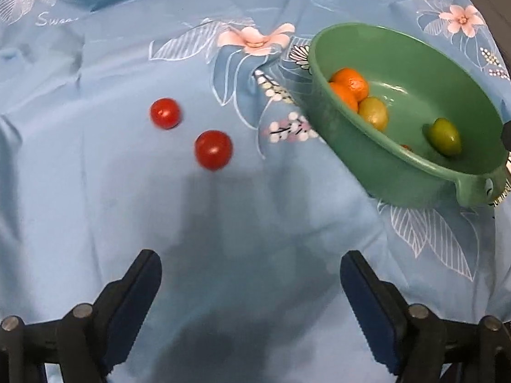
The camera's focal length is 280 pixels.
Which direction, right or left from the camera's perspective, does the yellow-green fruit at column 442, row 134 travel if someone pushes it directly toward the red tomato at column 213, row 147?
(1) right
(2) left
(2)
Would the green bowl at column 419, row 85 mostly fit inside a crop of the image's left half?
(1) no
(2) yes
(1)
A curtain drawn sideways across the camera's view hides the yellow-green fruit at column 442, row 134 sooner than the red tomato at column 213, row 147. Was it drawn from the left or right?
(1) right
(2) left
(1)
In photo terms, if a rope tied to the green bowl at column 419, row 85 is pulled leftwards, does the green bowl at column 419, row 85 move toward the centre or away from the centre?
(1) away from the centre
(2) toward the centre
(2)
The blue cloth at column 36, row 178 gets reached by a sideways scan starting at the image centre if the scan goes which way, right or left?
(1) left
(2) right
(1)
